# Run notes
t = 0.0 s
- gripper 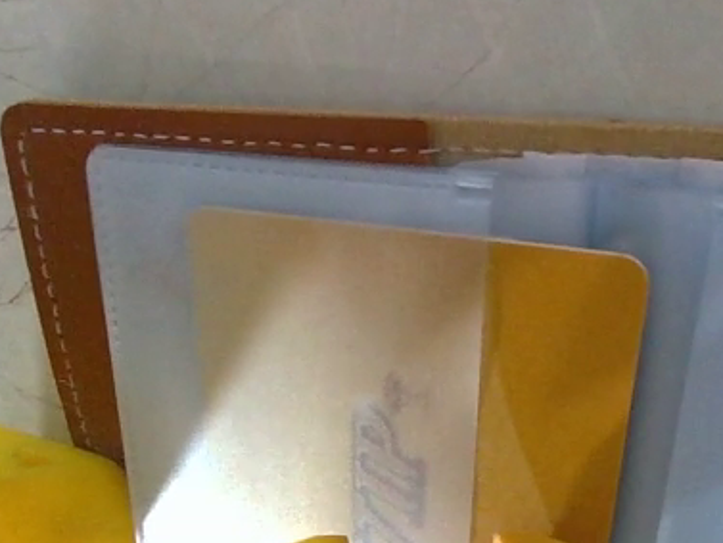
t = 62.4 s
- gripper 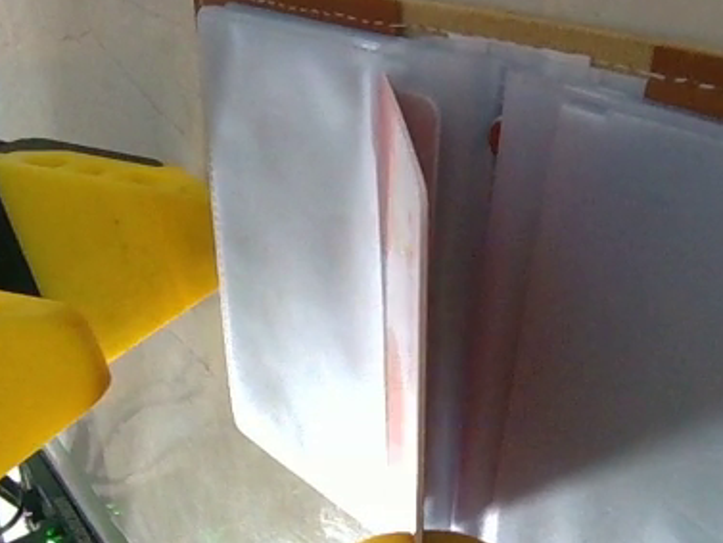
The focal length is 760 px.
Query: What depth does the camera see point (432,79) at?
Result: 10.0 centimeters
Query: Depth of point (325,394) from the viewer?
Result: 14.0 centimeters
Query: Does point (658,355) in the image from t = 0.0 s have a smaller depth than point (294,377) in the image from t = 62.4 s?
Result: yep
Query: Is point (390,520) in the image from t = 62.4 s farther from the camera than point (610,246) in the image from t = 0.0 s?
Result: yep
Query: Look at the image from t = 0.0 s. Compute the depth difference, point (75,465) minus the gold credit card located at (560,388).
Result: 3.4 centimeters
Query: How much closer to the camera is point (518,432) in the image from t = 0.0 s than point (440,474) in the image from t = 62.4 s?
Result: 3.0 centimeters
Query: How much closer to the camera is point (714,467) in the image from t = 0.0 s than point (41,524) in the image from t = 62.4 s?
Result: 34.8 centimeters
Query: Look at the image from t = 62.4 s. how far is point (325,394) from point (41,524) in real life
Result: 35.7 centimeters
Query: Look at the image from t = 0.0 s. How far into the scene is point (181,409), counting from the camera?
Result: 10.4 centimeters
